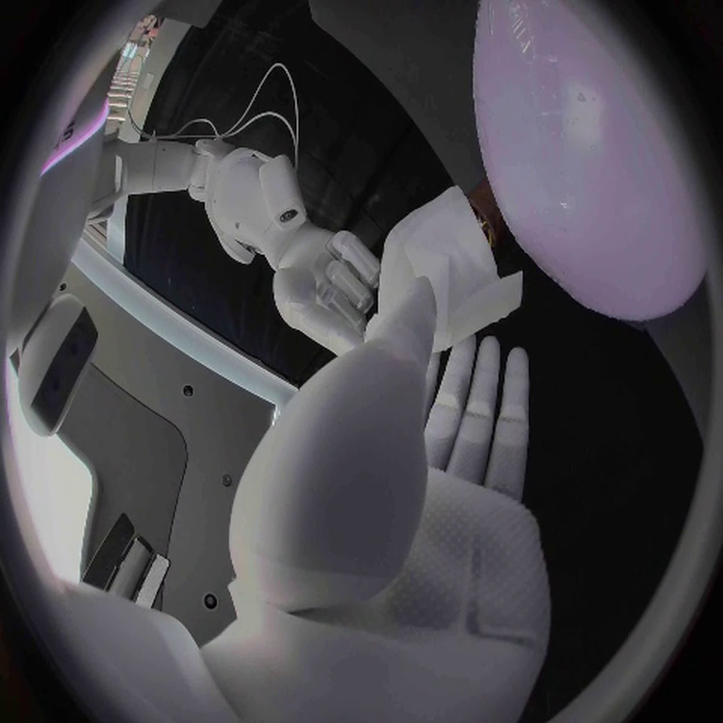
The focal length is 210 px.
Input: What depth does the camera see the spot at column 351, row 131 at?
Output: 0.72 metres
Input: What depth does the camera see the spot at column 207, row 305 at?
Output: 1.24 metres
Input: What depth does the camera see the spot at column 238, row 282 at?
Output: 1.15 metres
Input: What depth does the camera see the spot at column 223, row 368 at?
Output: 1.38 metres
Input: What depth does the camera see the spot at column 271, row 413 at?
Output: 1.53 metres
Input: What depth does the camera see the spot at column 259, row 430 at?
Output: 1.41 metres
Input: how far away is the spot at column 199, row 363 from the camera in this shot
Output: 1.24 metres
